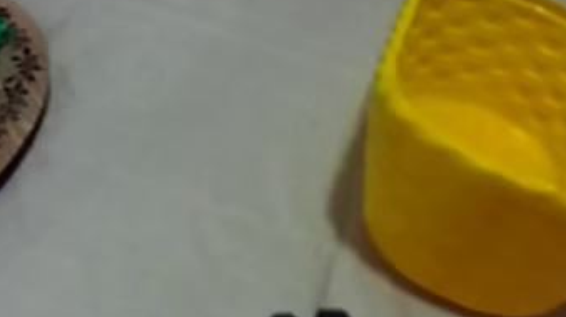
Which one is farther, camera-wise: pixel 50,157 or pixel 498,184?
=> Pixel 50,157
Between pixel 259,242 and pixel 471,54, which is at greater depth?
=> Pixel 471,54
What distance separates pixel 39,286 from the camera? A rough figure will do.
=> 30 cm
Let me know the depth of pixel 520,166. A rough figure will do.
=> 44 cm
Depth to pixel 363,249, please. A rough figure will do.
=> 36 cm
